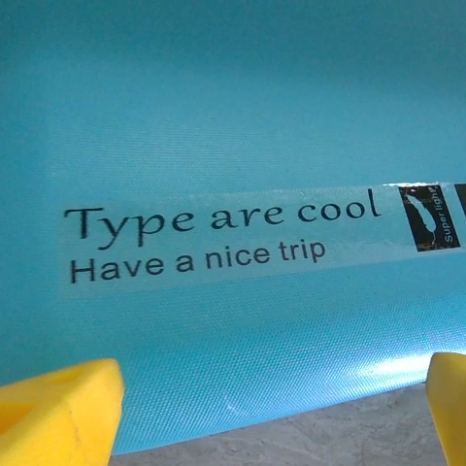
is the gripper right of the suitcase at column 243, row 87 -> yes
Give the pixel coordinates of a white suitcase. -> not in this picture
